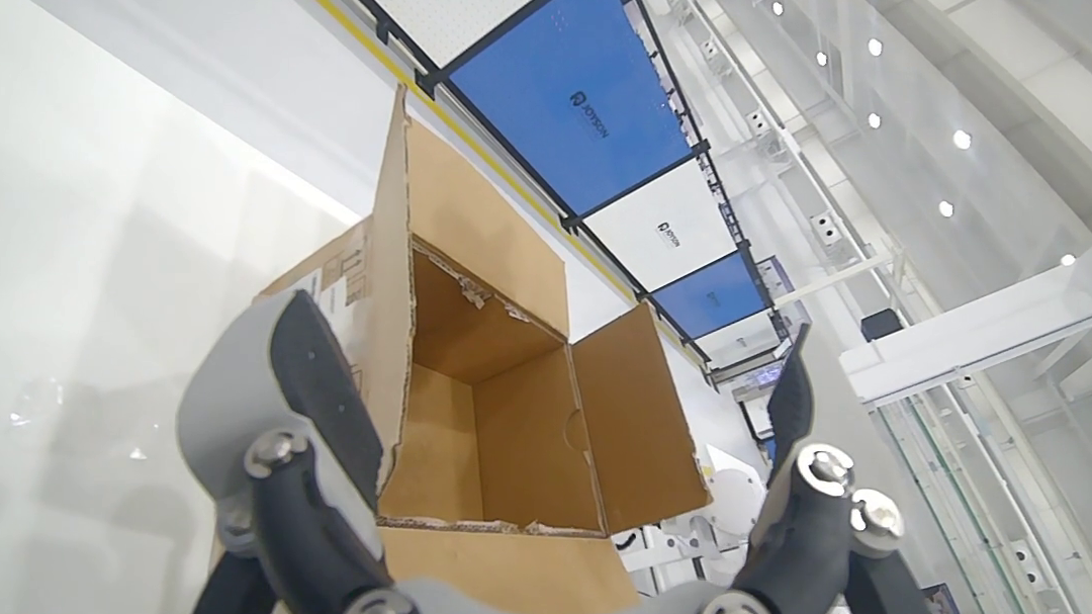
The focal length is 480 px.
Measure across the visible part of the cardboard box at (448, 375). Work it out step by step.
True span ≈ 38.7 cm
Edge pixels: (312, 255), (623, 531)
Apparent span = √((623 − 312)² + (531 − 255)²) = 416 px
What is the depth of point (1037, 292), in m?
4.068
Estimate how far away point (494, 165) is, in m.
2.979
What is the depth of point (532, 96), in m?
2.780
